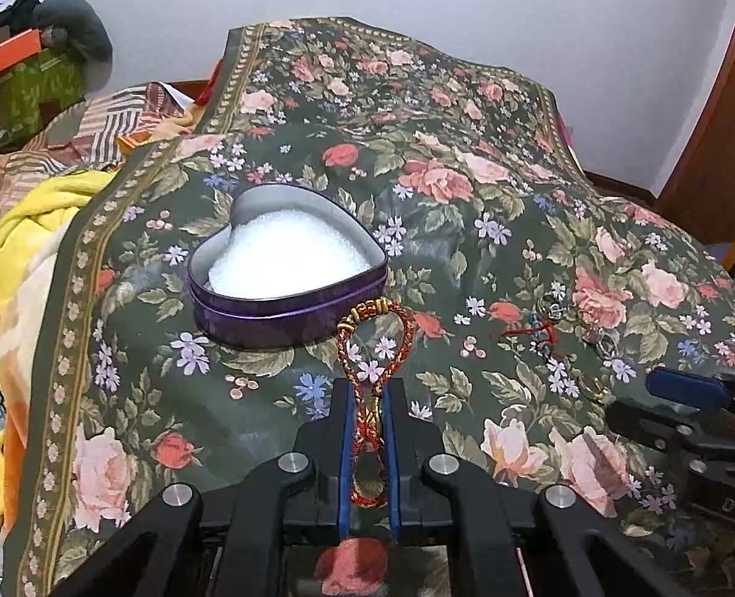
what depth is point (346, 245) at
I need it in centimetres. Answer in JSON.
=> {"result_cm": 20.4}
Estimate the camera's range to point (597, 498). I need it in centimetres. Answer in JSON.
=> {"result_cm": 14.7}
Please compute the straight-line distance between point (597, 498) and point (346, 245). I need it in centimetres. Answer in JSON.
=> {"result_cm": 19.3}
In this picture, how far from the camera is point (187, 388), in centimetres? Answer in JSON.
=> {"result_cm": 15.3}
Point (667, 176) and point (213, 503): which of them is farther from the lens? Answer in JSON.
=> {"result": "point (667, 176)"}
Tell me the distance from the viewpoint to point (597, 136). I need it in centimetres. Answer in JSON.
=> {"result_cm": 158.5}
